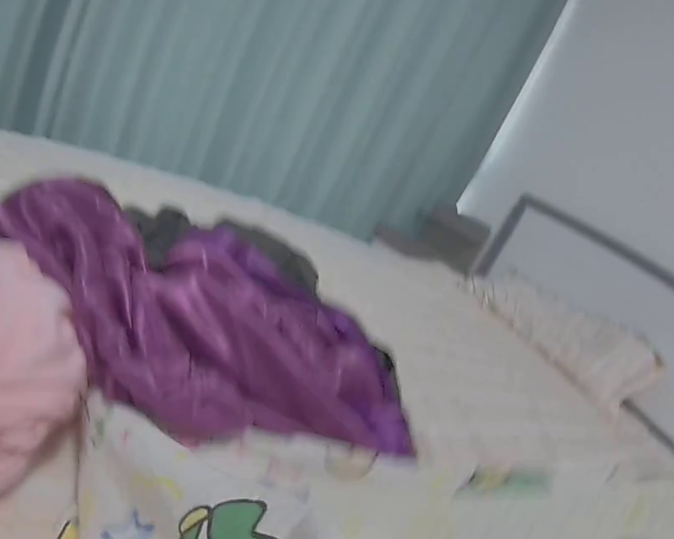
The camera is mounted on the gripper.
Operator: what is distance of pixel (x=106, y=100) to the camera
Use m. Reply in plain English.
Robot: From the lens, pixel (x=106, y=100) is about 1.182 metres away.
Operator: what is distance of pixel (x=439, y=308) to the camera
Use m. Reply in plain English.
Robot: From the lens, pixel (x=439, y=308) is about 1.032 metres away.
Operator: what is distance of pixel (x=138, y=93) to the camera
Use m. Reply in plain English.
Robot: From the lens, pixel (x=138, y=93) is about 1.224 metres away.
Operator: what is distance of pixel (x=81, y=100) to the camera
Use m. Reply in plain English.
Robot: From the lens, pixel (x=81, y=100) is about 1.141 metres away.
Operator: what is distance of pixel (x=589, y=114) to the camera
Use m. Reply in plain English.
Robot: From the lens, pixel (x=589, y=114) is about 1.708 metres away.
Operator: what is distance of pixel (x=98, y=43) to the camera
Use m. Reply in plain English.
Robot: From the lens, pixel (x=98, y=43) is about 1.102 metres away.
